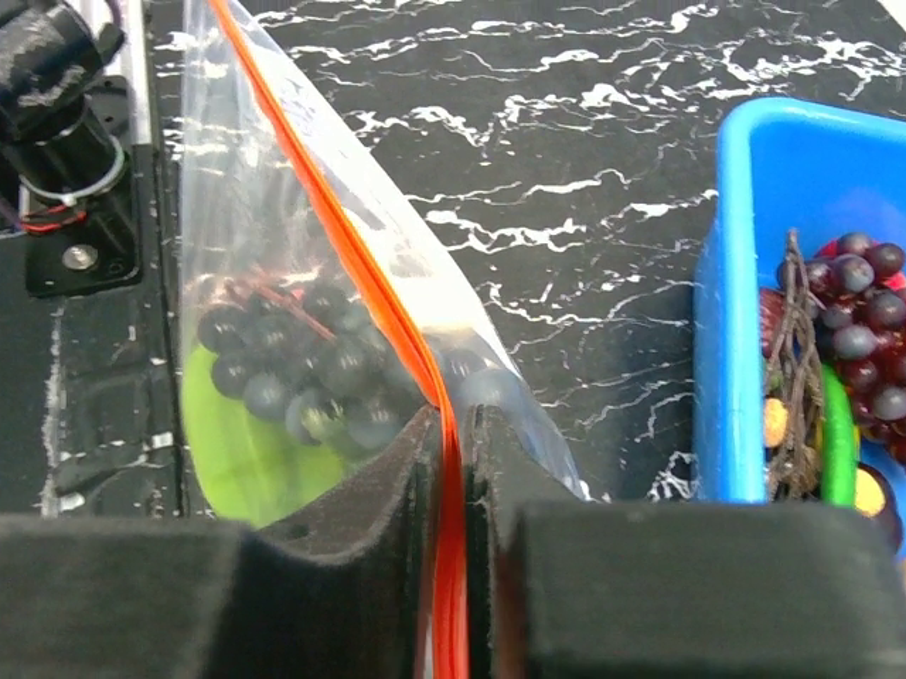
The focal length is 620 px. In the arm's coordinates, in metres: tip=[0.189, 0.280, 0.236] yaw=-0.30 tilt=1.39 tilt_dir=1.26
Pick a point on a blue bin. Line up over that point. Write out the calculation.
Blue bin: pixel (827, 170)
Where the gripper would land: (436, 572)
Error right in the picture ≈ 0.231 m
Error up in the picture ≈ 0.219 m
Picture right, in the arm's axes = (cos(yaw), sin(yaw)) = (cos(-0.30), sin(-0.30)) = (0.955, -0.296)
Picture up, in the arm's axes = (-sin(yaw), cos(yaw)) = (0.296, 0.955)
Move = error right · picture right + error up · picture up = 0.231 · (0.955, -0.296) + 0.219 · (0.296, 0.955) = (0.285, 0.141) m
New position = tip + move = (0.189, 0.280) + (0.285, 0.141) = (0.474, 0.421) m
Length of the move = √(0.285² + 0.141²) = 0.318 m
Already lined up (within 0.02 m)? 0.318 ≥ 0.02, so no
